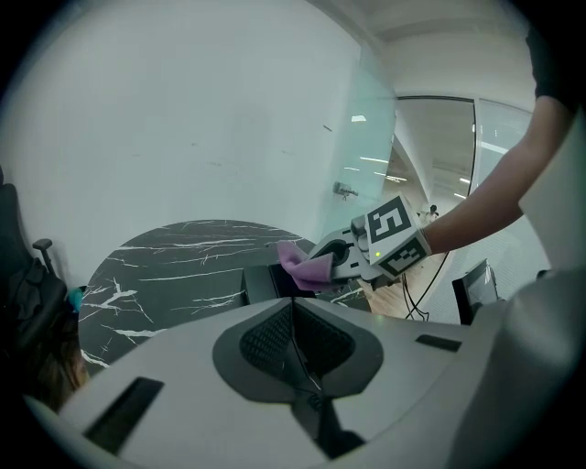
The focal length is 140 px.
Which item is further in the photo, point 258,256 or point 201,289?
point 258,256

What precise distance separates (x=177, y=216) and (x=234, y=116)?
56.4 cm

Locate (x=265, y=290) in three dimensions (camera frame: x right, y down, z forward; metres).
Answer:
(-0.044, 0.093, 0.210)

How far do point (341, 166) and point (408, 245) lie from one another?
104.5 cm

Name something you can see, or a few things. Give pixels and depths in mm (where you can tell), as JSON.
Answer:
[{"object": "cloth", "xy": [303, 265], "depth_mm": 208}, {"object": "phone", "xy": [295, 285], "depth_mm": 240}, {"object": "glass partition", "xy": [366, 155]}]

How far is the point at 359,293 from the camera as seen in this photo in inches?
14.19

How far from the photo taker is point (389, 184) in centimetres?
378.2

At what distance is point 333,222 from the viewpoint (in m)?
1.088

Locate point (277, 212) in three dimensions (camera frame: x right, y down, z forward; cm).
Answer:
(-9.0, -12.7, 85.6)

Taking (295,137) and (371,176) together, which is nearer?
(295,137)

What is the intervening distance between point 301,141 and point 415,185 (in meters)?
4.492

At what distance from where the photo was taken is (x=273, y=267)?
247mm

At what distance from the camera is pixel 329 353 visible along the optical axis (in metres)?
0.068

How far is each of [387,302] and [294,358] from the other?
6.178ft

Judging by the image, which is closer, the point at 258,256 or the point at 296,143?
the point at 258,256

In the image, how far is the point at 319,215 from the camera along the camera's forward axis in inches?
41.04

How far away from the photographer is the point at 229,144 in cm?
57.6

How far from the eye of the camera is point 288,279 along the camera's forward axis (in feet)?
0.795
